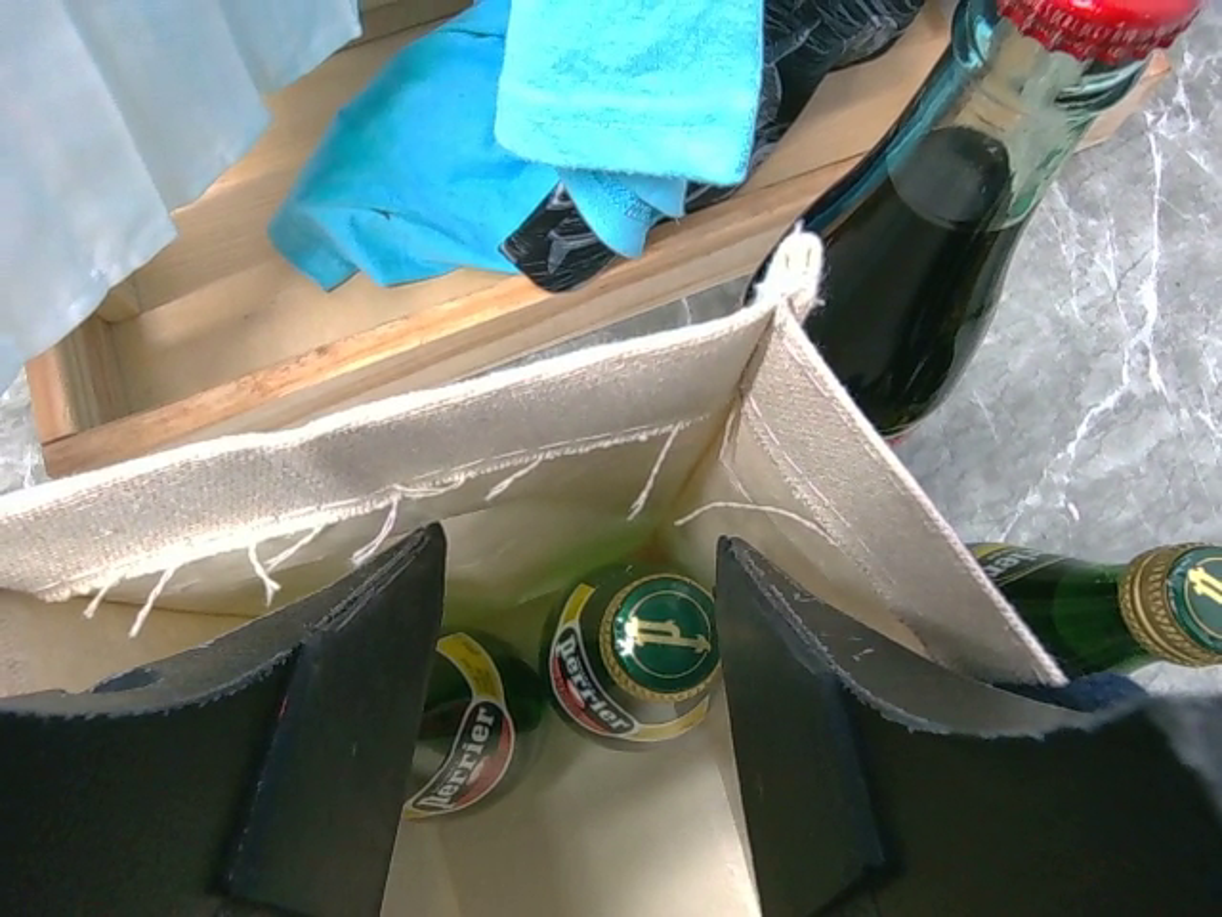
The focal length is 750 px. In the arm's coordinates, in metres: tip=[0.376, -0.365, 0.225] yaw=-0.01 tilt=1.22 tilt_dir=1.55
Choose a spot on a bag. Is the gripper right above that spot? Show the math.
Bag: pixel (673, 440)
Where the gripper would land: (579, 606)
Gap right in the image ≈ 0.017 m
Gap up in the image ≈ 0.016 m
Image right, in the arm's axes = (cos(yaw), sin(yaw)) = (cos(-0.01), sin(-0.01)) = (1.000, -0.010)
Image up, in the arm's axes = (-sin(yaw), cos(yaw)) = (0.010, 1.000)
Move = gap right × image right + gap up × image up = 0.017 × (1.000, -0.010) + 0.016 × (0.010, 1.000) = (0.017, 0.016) m
Goal = tip + move = (0.376, -0.365) + (0.017, 0.016) = (0.393, -0.349) m
Length of the move = √(0.017² + 0.016²) = 0.023 m
Lined up (within 0.02 m)? 0.023 ≥ 0.02, so no
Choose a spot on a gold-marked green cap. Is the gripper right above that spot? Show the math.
Gold-marked green cap: pixel (1173, 583)
Where the gripper would land: (579, 606)
Gap right in the image ≈ 0.135 m
Gap up in the image ≈ -0.001 m
Image right, in the arm's axes = (cos(yaw), sin(yaw)) = (cos(-0.01), sin(-0.01)) = (1.000, -0.010)
Image up, in the arm's axes = (-sin(yaw), cos(yaw)) = (0.010, 1.000)
Move = gap right × image right + gap up × image up = 0.135 × (1.000, -0.010) + (-0.001) × (0.010, 1.000) = (0.135, -0.002) m
Goal = tip + move = (0.376, -0.365) + (0.135, -0.002) = (0.511, -0.367) m
Length of the move = √(0.135² + (-0.002)²) = 0.135 m
Lined up (within 0.02 m)? 0.135 ≥ 0.02, so no
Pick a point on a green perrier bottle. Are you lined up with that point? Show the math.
Green perrier bottle: pixel (1100, 616)
Where the gripper would land: (579, 606)
Gap right in the image ≈ 0.134 m
Gap up in the image ≈ -0.005 m
Image right, in the arm's axes = (cos(yaw), sin(yaw)) = (cos(-0.01), sin(-0.01)) = (1.000, -0.010)
Image up, in the arm's axes = (-sin(yaw), cos(yaw)) = (0.010, 1.000)
Move = gap right × image right + gap up × image up = 0.134 × (1.000, -0.010) + (-0.005) × (0.010, 1.000) = (0.134, -0.006) m
Goal = tip + move = (0.376, -0.365) + (0.134, -0.006) = (0.510, -0.371) m
Length of the move = √(0.134² + (-0.006)²) = 0.134 m
Lined up (within 0.02 m)? 0.134 ≥ 0.02, so no
